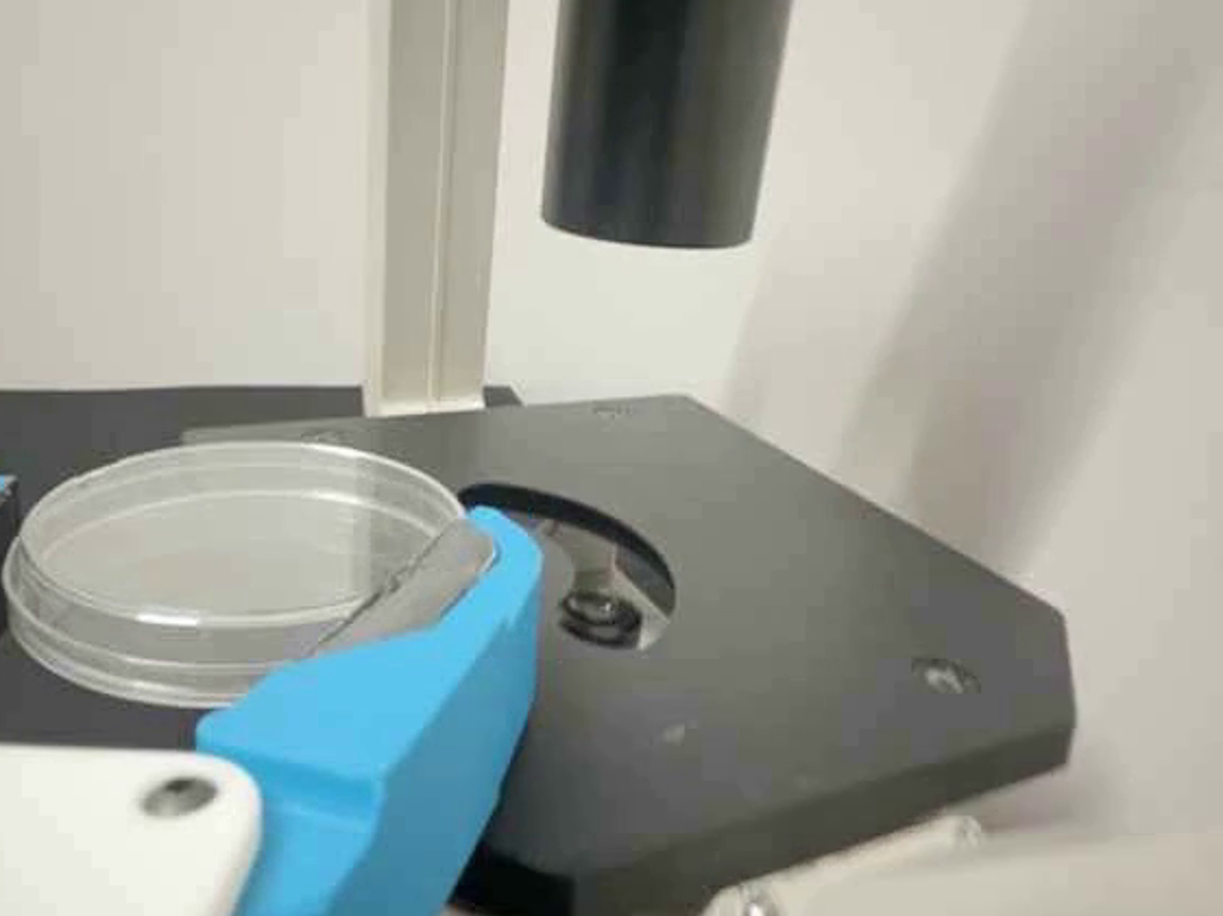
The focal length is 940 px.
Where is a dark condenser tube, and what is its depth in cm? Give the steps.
Position in the image: (674, 11)
Edges: (556, 68), (775, 90)
Size in pixels = √((775 - 556)² + (90 - 68)²) = 220 px
Physical size ≈ 4.4 cm
Distance from the camera = focal length · physical size / size in pixels = 940 · 4.4 / 220 = 18.8 cm
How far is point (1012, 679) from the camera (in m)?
0.196
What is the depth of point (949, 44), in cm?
44.2
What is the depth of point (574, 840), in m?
0.145
